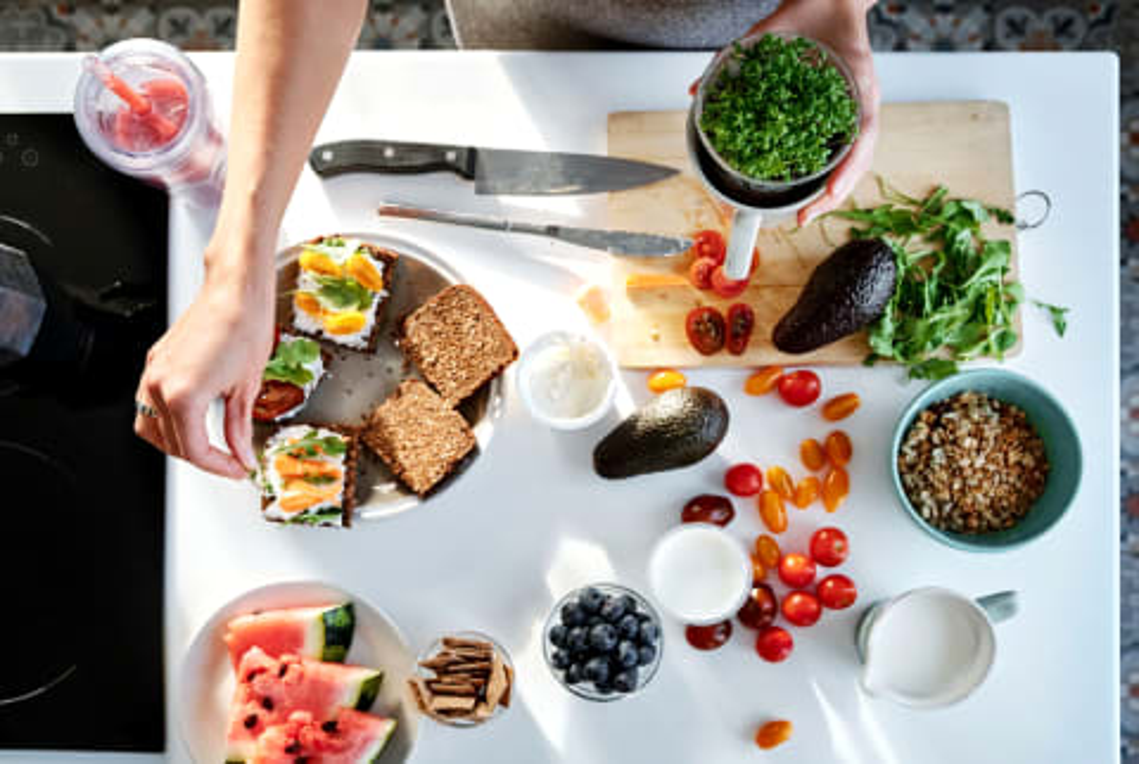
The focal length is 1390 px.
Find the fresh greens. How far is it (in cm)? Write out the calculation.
Pixel: (943, 283)
Edges: (914, 198), (966, 359)
Apparent span = √((966 - 914)² + (359 - 198)²) = 169 px
True span ≈ 13.6 cm
Distance = focal length × true span / apparent span = 1390 × 13.6 / 169 = 111.9 cm
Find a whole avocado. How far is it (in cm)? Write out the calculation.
Pixel: (665, 435)
Edges: (594, 466), (727, 406)
Apparent span = √((727 - 594)² + (466 - 406)²) = 146 px
True span ≈ 11.4 cm
Distance = focal length × true span / apparent span = 1390 × 11.4 / 146 = 108.5 cm
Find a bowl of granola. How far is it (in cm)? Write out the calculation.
Pixel: (985, 461)
Edges: (891, 459), (1080, 463)
Apparent span = √((1080 - 891)² + (463 - 459)²) = 189 px
True span ≈ 15.2 cm
Distance = focal length × true span / apparent span = 1390 × 15.2 / 189 = 111.8 cm
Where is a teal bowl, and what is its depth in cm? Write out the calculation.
Pixel: (1052, 444)
Edges: (962, 373), (1045, 530)
Apparent span = √((1045 - 962)² + (530 - 373)²) = 178 px
True span ≈ 13.9 cm
Distance = focal length × true span / apparent span = 1390 × 13.9 / 178 = 108.5 cm
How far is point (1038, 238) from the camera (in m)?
1.142
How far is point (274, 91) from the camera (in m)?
0.953
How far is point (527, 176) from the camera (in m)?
1.146
